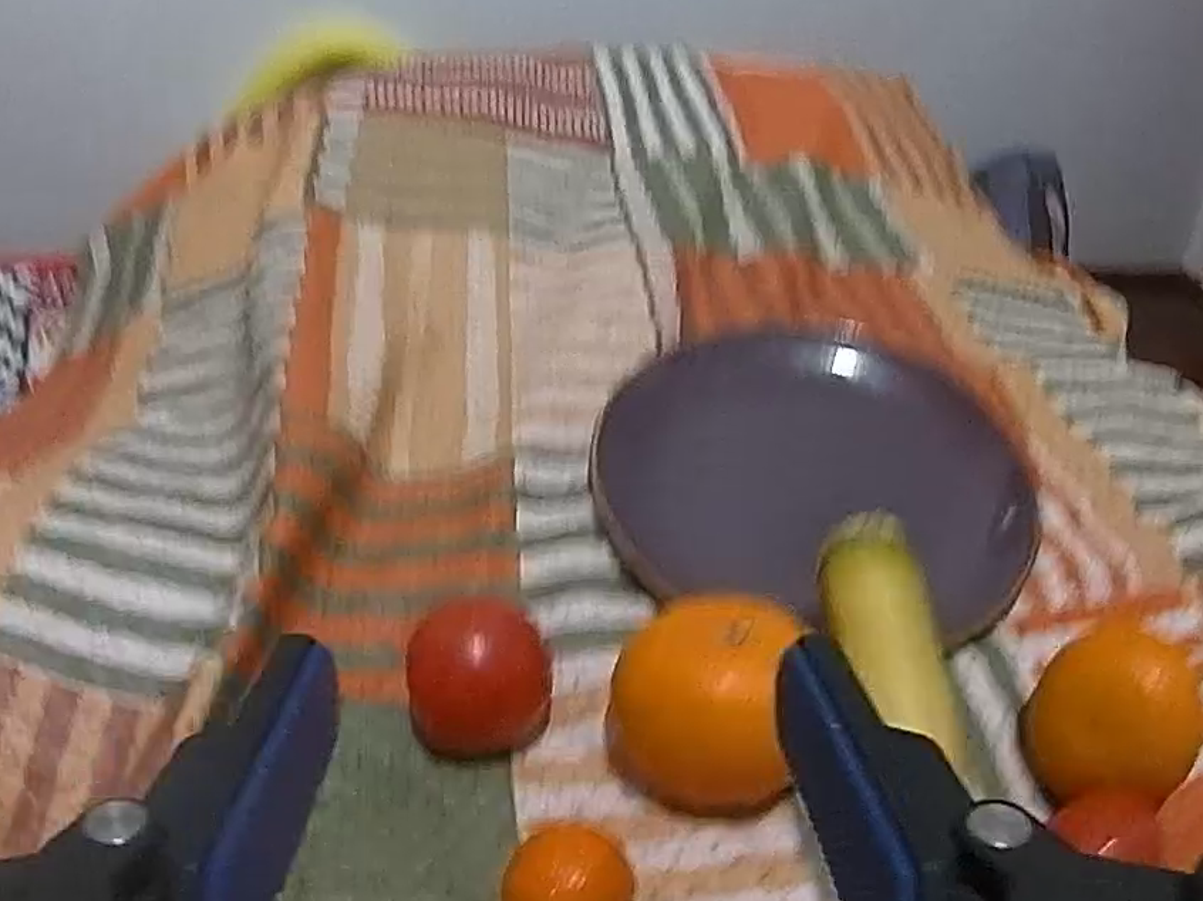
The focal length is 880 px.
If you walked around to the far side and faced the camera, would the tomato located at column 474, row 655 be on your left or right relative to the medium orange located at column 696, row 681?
Right
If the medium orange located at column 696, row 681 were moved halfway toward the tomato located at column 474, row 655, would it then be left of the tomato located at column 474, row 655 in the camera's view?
No
